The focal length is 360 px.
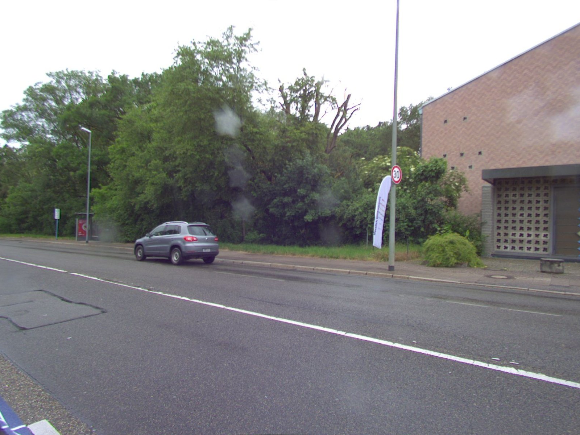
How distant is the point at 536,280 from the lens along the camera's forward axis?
33.8 ft

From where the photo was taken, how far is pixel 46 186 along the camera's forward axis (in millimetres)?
47721

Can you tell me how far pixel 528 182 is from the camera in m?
17.1

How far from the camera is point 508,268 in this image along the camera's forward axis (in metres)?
12.4

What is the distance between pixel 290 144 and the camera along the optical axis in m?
20.2

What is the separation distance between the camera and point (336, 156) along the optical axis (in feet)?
124

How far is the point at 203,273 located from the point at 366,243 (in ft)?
31.3

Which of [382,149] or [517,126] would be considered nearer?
[517,126]

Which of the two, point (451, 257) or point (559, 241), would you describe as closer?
point (451, 257)

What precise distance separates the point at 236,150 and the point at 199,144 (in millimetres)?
3838

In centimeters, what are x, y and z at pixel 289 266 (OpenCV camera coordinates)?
(-2, 185, 1386)

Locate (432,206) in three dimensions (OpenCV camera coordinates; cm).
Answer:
(667, -49, 1727)

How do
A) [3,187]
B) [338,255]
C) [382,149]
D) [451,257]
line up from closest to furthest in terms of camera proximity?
[451,257], [338,255], [382,149], [3,187]

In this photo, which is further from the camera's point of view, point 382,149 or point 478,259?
point 382,149

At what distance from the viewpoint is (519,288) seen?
9348mm

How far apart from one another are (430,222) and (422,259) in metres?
2.49

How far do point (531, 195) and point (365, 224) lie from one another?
7545 millimetres

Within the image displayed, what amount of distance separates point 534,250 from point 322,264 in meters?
10.2

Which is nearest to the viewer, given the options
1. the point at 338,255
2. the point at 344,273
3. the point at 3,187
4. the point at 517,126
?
the point at 344,273

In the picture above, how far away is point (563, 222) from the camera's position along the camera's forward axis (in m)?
16.5

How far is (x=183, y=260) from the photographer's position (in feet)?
44.2

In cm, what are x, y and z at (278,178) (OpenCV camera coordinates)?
(-61, -209, 1976)

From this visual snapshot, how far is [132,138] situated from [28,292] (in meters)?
24.5
